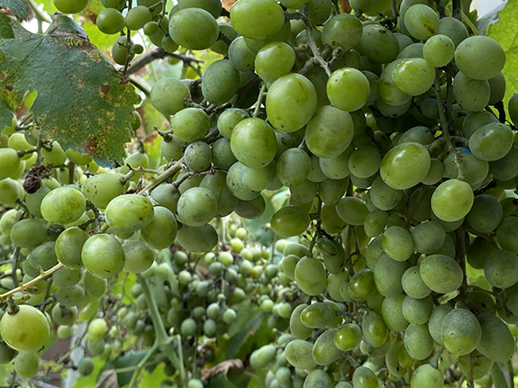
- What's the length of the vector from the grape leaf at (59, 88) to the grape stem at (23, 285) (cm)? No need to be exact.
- 10 cm.
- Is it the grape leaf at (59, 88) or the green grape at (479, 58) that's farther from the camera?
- The grape leaf.
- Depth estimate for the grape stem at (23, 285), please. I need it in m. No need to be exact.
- 0.28 m.
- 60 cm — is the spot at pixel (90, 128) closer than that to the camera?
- Yes.
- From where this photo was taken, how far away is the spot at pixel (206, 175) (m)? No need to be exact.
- 0.28 m.
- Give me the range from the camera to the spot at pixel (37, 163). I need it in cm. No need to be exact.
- 37 cm.
